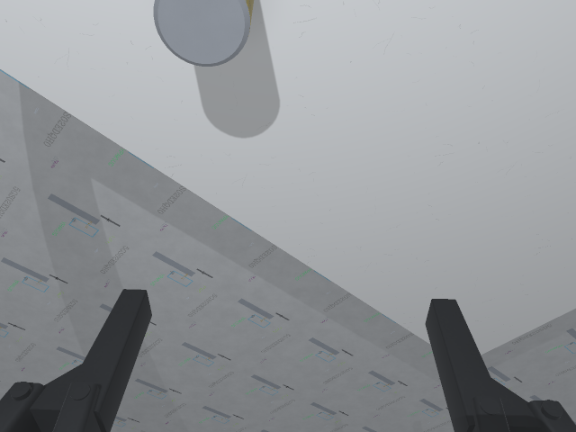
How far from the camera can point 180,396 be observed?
2282mm

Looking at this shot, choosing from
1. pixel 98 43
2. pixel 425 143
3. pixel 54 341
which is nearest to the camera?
pixel 98 43

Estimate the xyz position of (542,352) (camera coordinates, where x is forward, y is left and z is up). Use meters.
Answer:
(2.073, -1.109, -0.595)

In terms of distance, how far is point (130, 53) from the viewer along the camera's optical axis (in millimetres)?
490

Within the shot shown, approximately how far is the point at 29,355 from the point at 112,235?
870 millimetres

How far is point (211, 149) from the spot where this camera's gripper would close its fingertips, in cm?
43.6

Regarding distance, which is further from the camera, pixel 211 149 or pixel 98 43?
pixel 211 149

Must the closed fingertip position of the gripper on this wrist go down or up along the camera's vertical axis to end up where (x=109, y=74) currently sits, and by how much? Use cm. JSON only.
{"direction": "up", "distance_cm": 18.0}

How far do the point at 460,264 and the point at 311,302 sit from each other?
3.869 feet

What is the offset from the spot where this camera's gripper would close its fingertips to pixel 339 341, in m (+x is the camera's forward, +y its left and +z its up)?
(1.851, -0.218, -0.500)

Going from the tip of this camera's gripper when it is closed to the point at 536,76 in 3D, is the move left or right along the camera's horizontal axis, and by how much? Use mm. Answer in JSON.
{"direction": "right", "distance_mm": 267}

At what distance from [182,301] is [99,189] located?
572mm

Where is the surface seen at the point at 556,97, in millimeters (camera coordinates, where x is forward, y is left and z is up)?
(527, -298, 131)

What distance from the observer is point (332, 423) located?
247.6 cm

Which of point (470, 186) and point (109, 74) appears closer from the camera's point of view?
point (109, 74)

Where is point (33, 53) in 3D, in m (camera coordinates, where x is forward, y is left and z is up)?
(0.489, 0.261, 0.167)

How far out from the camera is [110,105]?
0.528 m

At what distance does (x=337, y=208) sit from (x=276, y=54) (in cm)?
22.2

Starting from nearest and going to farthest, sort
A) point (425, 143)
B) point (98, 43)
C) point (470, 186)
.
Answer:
point (98, 43), point (425, 143), point (470, 186)

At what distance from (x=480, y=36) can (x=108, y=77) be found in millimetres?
389

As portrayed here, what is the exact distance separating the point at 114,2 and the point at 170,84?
3.66 inches

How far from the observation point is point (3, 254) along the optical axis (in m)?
1.648

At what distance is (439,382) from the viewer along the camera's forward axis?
222.8 centimetres

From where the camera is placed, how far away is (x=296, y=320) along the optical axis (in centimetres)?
191.0

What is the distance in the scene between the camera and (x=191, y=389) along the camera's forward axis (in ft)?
7.350

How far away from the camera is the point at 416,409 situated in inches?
93.96

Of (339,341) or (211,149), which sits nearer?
(211,149)
